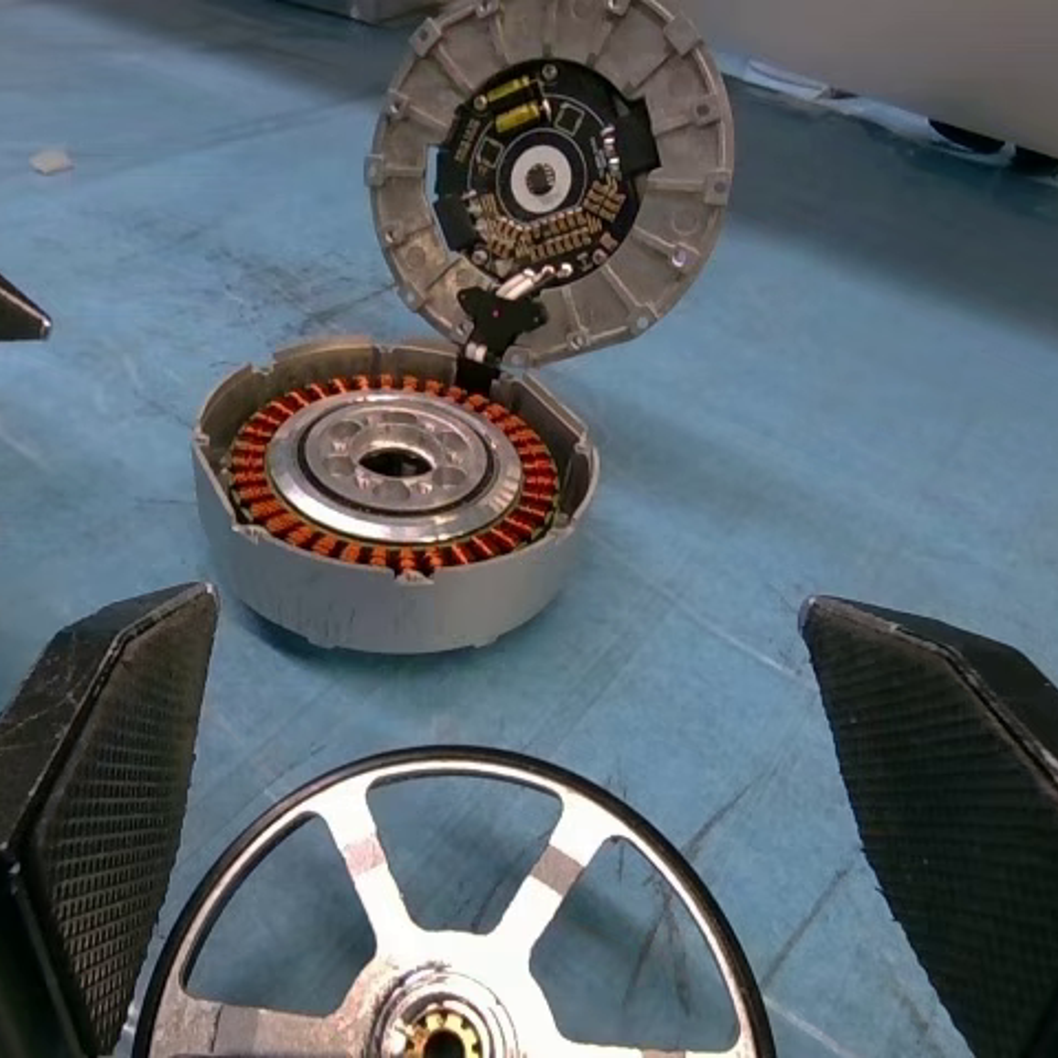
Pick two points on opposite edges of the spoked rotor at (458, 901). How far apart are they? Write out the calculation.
True size ≈ 7.4 cm
Opposite edges: (192, 901), (713, 901)
Apparent size = 713 − 192 = 521 px
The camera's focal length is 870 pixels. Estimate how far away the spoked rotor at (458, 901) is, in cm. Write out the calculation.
Distance from the camera = focal length × true size ÷ apparent size = 870 × 7.4 ÷ 521 = 12.4 cm
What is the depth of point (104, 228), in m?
0.359
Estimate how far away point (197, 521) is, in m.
0.226
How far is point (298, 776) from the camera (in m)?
0.171
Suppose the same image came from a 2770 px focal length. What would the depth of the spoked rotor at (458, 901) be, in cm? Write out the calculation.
Distance from the camera = focal length × true size ÷ apparent size = 2770 × 7.4 ÷ 521 = 39.3 cm
